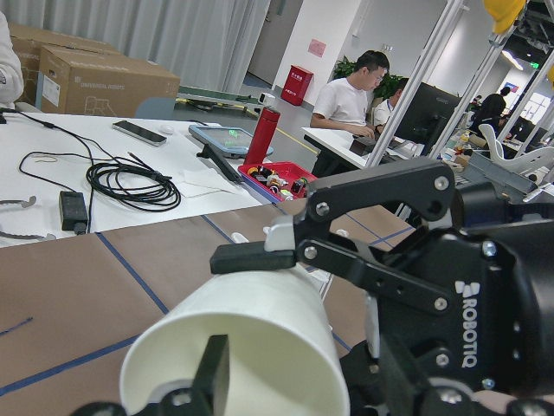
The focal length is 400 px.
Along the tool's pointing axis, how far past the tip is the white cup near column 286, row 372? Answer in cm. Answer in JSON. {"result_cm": 1.5}
